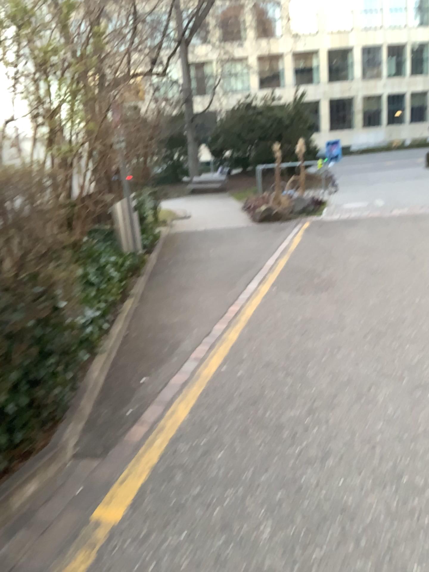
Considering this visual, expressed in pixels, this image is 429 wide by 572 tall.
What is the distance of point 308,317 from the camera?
14.8 ft

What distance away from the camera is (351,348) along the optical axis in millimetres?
3686

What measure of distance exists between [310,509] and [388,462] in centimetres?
51

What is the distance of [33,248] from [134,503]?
132 centimetres

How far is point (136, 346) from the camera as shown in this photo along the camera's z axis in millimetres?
4090

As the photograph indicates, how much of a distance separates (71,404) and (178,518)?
117 centimetres

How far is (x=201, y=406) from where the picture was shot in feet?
9.88

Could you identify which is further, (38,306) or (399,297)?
(399,297)

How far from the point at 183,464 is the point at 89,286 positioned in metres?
2.75

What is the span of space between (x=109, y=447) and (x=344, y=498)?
4.22 ft

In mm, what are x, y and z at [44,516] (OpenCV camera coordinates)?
(-758, 1061, 2146)

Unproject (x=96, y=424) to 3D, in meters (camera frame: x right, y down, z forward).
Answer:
(-0.71, 0.87, 2.88)

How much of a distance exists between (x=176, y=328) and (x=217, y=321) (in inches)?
15.8

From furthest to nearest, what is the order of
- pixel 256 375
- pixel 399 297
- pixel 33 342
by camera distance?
pixel 399 297 → pixel 256 375 → pixel 33 342

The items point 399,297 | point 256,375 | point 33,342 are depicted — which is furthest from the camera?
point 399,297

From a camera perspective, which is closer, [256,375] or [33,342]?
[33,342]

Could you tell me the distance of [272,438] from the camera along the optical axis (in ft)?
8.50

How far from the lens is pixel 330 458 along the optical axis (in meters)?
2.36

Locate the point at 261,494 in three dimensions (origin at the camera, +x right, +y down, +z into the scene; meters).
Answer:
(0.22, 0.97, 2.16)

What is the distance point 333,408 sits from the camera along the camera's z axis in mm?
2814

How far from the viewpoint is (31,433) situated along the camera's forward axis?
2469 mm

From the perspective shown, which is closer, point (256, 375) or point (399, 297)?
point (256, 375)

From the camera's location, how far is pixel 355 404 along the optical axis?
284cm
